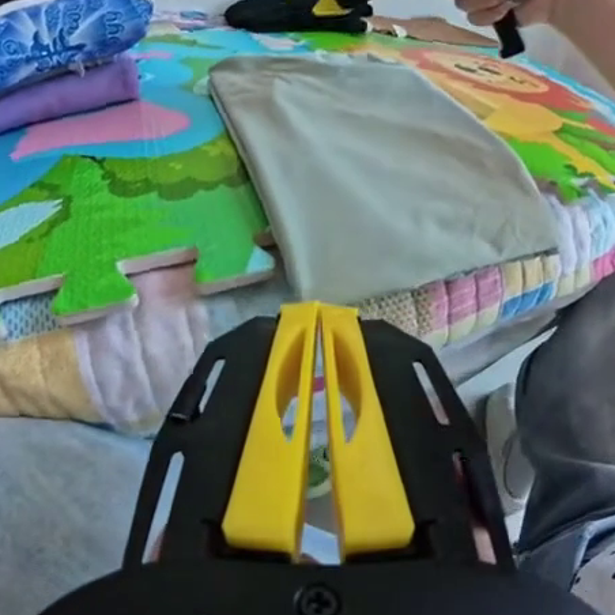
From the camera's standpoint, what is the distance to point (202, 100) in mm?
428

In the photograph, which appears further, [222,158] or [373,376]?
[222,158]

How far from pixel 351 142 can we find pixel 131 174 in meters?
0.203

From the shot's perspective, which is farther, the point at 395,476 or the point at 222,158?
the point at 222,158

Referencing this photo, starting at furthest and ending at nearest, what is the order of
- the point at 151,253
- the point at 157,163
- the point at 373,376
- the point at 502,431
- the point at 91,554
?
the point at 502,431 > the point at 157,163 > the point at 151,253 > the point at 91,554 > the point at 373,376

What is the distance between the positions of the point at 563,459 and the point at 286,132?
21.45 inches

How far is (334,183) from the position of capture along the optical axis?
299 millimetres

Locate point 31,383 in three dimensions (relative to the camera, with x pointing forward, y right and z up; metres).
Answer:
(0.219, -0.187, -0.051)

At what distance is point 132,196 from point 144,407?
0.163 metres

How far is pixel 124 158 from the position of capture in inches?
12.56

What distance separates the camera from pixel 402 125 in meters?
0.370

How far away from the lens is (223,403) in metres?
0.086

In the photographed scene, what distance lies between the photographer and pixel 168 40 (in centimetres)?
68.8

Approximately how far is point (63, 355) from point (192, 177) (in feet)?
0.571

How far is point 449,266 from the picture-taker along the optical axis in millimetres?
283

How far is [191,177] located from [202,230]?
6.9cm

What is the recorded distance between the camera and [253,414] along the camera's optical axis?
0.275ft

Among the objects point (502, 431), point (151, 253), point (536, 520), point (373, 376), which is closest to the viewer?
point (373, 376)

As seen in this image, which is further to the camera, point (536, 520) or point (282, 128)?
point (536, 520)

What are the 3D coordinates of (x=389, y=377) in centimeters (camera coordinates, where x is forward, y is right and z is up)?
(9.2, 2.0, -1.7)

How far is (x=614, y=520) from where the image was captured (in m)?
0.292

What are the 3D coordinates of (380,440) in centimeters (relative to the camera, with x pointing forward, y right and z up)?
(7.7, 1.5, -2.8)

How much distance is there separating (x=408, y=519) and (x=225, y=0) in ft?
4.649
